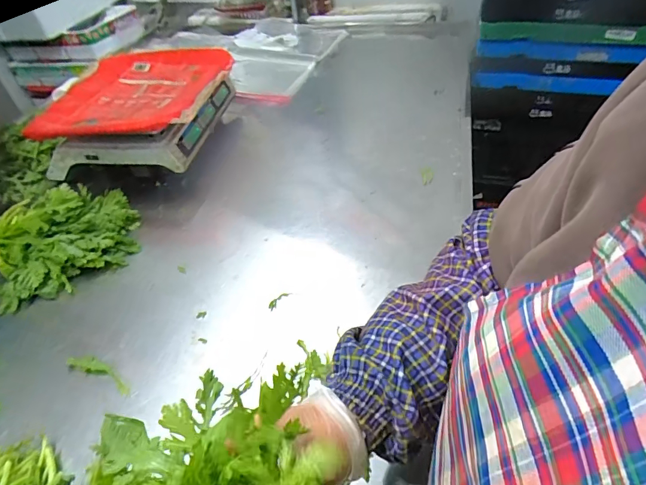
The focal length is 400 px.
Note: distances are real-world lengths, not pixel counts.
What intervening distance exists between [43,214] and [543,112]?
117.9cm

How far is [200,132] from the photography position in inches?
31.03

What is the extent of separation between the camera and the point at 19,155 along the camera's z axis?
0.859 metres

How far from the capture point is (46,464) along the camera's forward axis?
42.9 centimetres

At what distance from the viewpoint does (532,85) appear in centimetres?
104.0

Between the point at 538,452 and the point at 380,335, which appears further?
the point at 380,335

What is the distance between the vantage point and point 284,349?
20.15 inches

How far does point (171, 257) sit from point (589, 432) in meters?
0.607

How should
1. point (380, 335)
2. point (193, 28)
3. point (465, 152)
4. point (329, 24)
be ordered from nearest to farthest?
point (380, 335) → point (465, 152) → point (329, 24) → point (193, 28)

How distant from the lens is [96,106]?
0.812 m

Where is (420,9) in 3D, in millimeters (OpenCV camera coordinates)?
(302, -724, 1252)

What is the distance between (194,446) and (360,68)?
3.984ft

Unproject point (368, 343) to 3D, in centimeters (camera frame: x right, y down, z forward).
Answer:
(3.6, 8.1, 32.4)

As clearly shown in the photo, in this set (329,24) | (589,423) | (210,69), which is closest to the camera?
(589,423)

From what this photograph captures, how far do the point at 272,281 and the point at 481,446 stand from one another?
434mm

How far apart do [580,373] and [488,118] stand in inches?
44.41

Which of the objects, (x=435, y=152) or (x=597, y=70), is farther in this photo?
(x=597, y=70)

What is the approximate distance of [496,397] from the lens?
0.190 metres

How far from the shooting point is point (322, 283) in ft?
1.878

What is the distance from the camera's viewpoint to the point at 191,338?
53.9cm

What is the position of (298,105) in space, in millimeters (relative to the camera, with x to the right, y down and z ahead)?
(-60, -331, 970)

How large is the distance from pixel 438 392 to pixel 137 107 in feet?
2.568

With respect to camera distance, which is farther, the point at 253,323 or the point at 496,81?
the point at 496,81
